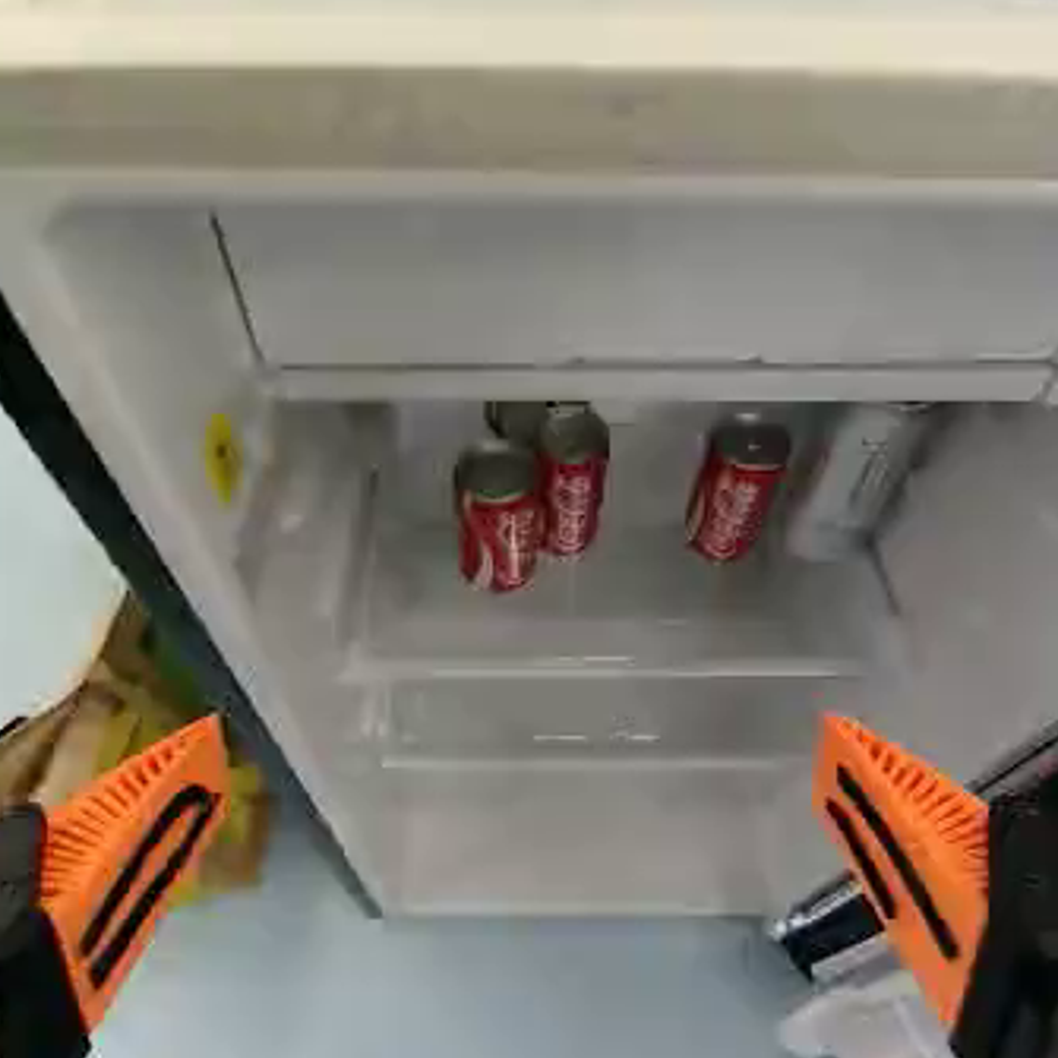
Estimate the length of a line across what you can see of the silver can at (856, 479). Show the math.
Physical size ~ 5.5 cm
Opposite edges: (821, 462), (892, 497)
Size in the image = sqrt((892 - 821)**2 + (497 - 462)**2) = 79 px
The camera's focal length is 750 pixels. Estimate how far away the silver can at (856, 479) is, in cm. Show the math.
Depth = focal length * physical size / size in the image = 750 * 5.5 / 79 = 52.2 cm
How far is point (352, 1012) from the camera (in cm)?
74.5
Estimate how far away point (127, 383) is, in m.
0.22
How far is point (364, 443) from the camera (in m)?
0.55
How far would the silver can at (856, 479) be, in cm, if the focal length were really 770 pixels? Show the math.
Depth = focal length * physical size / size in the image = 770 * 5.5 / 79 = 53.6 cm
